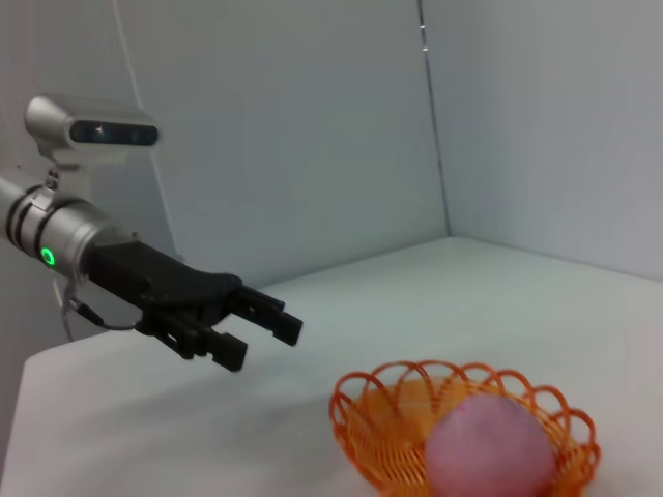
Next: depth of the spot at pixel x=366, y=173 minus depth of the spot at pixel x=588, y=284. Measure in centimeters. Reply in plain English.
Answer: The distance from the camera to the spot at pixel x=366, y=173 exceeds that to the spot at pixel x=588, y=284 by 24 centimeters.
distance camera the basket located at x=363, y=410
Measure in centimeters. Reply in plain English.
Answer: The basket located at x=363, y=410 has a depth from the camera of 40 centimeters.
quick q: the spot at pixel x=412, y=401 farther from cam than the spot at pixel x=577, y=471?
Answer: Yes.
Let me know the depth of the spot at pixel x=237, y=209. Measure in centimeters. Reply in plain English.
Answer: The picture puts the spot at pixel x=237, y=209 at a depth of 82 centimeters.
